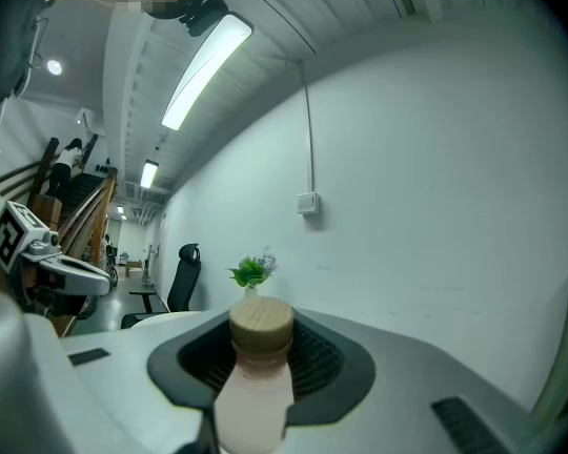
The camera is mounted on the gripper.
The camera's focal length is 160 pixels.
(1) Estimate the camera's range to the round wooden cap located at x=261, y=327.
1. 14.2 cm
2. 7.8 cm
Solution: 2. 7.8 cm
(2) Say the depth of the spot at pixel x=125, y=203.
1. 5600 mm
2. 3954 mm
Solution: 2. 3954 mm
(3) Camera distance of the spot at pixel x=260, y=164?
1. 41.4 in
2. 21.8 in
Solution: 1. 41.4 in
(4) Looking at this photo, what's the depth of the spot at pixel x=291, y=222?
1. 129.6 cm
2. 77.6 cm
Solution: 2. 77.6 cm
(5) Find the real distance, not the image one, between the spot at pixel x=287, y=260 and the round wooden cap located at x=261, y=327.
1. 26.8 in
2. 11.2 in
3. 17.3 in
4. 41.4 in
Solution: 1. 26.8 in
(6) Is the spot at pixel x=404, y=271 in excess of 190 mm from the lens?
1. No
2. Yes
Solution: 2. Yes
